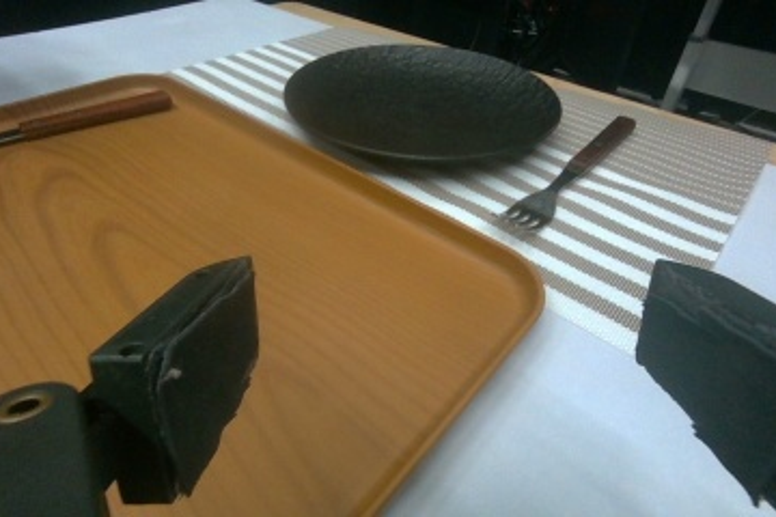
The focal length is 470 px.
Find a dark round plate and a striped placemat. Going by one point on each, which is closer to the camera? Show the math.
Dark round plate: pixel (402, 102), depth ≈ 37.6 cm
Striped placemat: pixel (654, 207), depth ≈ 29.3 cm
Depths: 29.3 < 37.6
Closer to the camera: striped placemat
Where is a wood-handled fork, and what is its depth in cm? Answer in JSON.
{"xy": [529, 214], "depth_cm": 28.1}
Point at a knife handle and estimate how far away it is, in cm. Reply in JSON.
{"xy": [147, 102], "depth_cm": 35.0}
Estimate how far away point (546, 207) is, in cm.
28.4
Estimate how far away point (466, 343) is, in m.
0.207
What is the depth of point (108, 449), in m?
0.061
